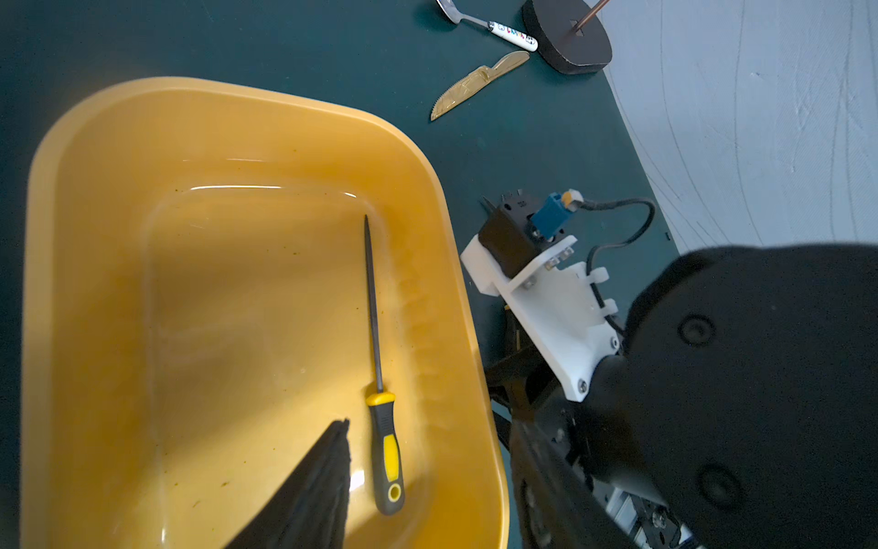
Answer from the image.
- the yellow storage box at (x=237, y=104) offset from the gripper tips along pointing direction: 9.6 centimeters
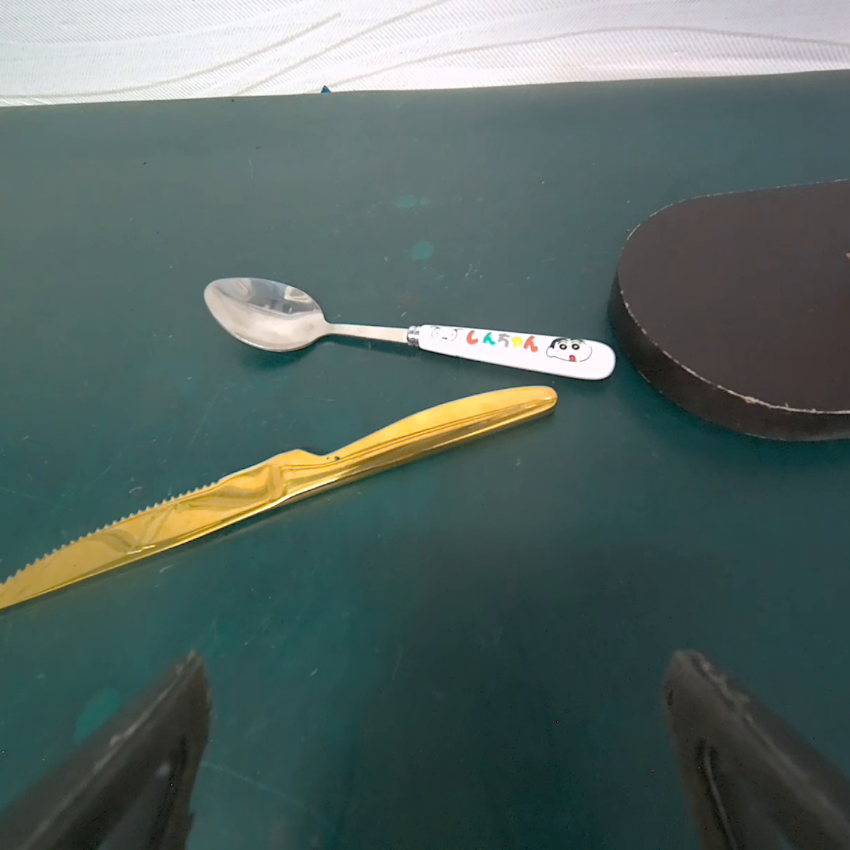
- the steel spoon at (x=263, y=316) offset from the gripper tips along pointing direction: 16.5 centimeters
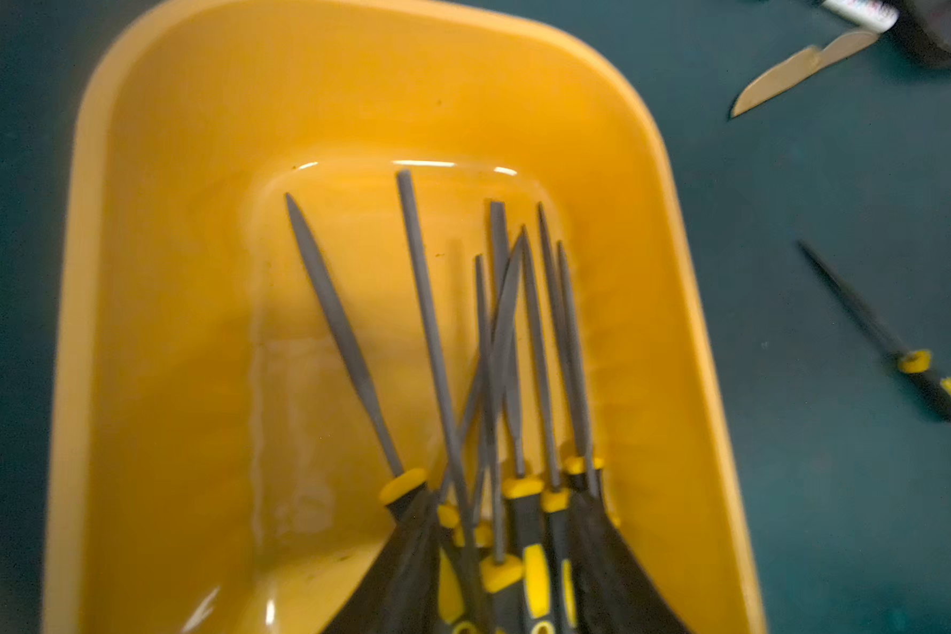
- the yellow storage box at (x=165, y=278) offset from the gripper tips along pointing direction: 3.2 centimeters
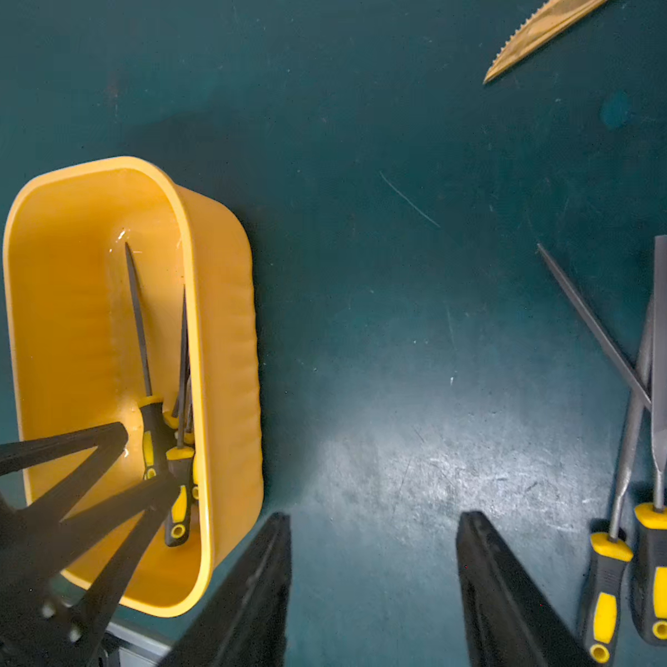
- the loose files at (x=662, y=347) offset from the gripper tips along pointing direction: 9.2 centimeters
